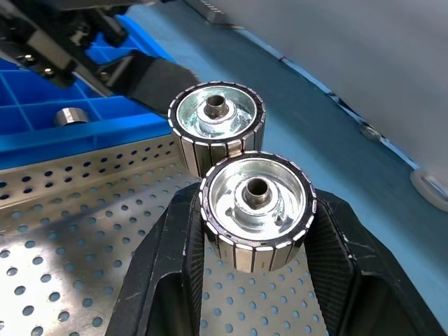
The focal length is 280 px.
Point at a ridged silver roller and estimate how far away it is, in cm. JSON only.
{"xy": [257, 197], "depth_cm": 7.8}
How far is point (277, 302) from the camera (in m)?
0.232
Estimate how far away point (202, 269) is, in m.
0.079
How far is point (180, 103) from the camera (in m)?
0.101
